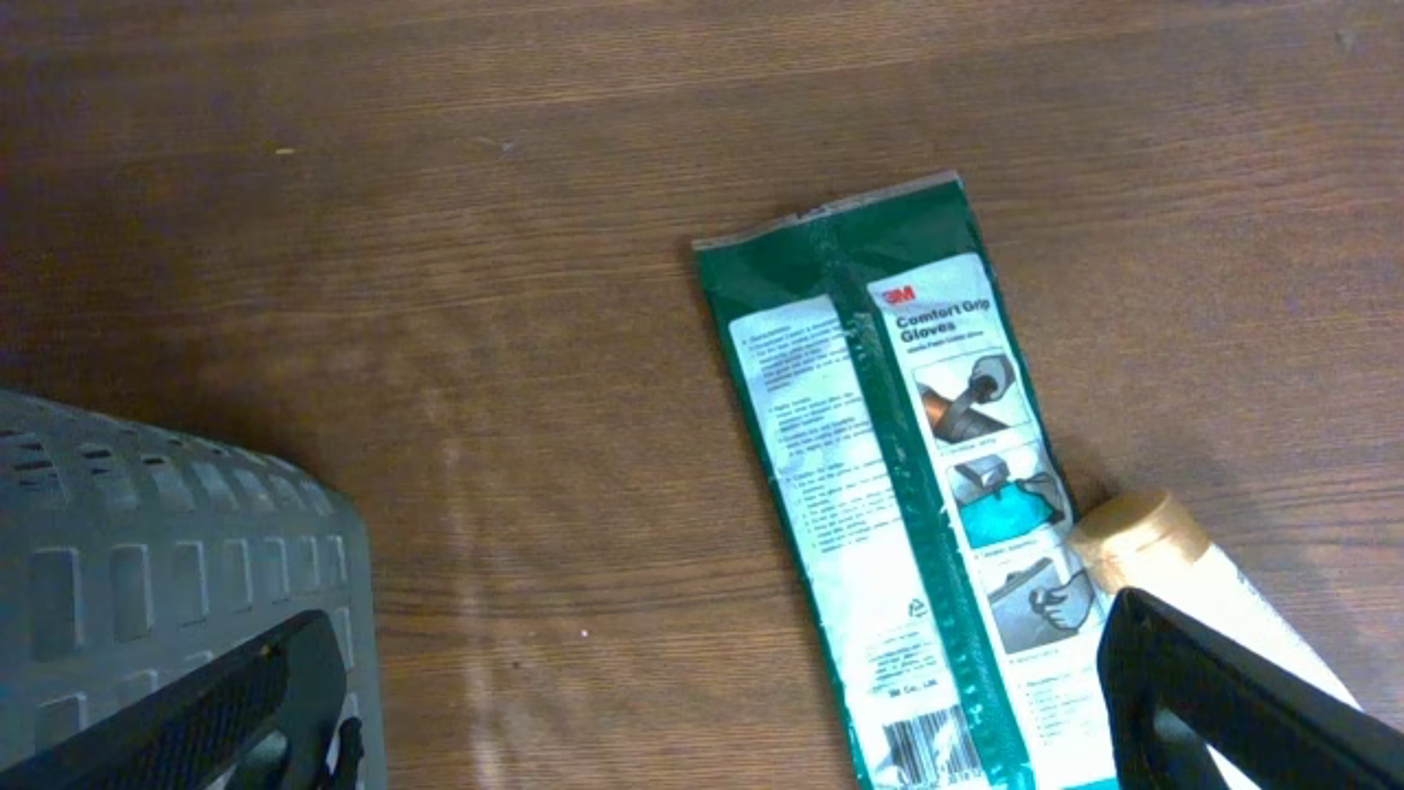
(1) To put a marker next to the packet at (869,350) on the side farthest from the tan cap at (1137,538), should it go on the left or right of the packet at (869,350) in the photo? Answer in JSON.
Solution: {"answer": "left"}
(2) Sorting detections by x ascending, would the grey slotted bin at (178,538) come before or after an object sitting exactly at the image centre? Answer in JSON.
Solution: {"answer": "before"}
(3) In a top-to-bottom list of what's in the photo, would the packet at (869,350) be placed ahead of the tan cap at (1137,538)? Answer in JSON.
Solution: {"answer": "yes"}
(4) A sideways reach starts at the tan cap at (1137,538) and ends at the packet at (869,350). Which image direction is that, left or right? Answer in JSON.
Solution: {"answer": "left"}
